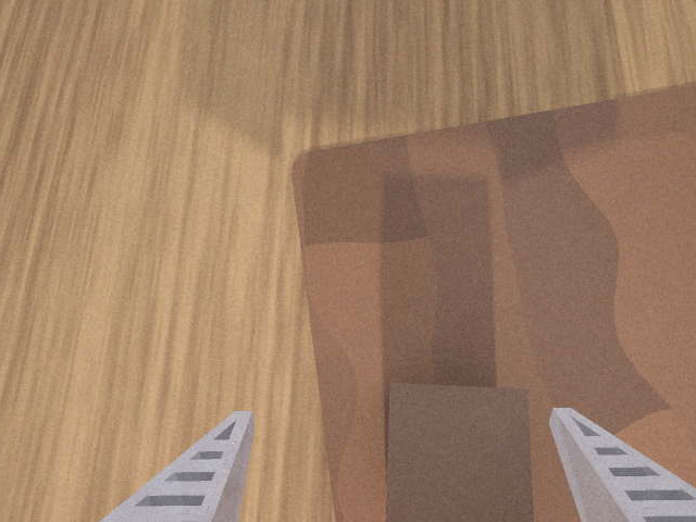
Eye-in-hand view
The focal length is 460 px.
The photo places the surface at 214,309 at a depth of 171 millimeters.
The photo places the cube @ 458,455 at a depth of 116 millimeters.
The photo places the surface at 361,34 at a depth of 200 millimeters.
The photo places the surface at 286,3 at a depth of 208 millimeters.
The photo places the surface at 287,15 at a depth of 206 millimeters.
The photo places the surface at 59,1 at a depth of 220 millimeters.
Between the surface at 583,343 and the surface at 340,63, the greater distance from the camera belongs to the surface at 340,63.
